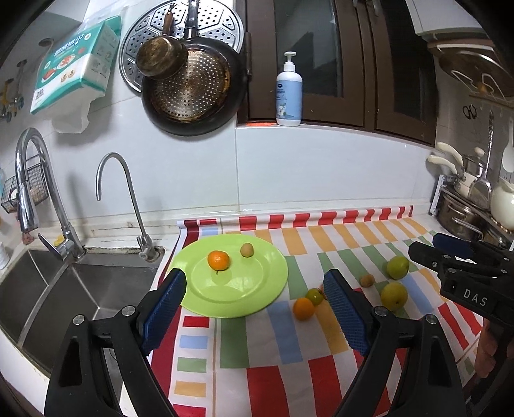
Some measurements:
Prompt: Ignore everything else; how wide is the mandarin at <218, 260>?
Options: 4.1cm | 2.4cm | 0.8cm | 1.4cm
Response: 4.1cm

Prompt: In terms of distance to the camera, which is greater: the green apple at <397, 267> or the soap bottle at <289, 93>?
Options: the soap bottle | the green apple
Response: the soap bottle

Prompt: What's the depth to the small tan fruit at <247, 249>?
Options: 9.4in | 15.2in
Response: 15.2in

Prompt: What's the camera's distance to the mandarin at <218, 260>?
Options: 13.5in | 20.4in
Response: 13.5in

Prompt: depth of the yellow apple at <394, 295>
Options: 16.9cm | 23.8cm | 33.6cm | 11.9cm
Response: 23.8cm

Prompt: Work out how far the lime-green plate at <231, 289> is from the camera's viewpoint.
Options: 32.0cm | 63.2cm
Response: 32.0cm

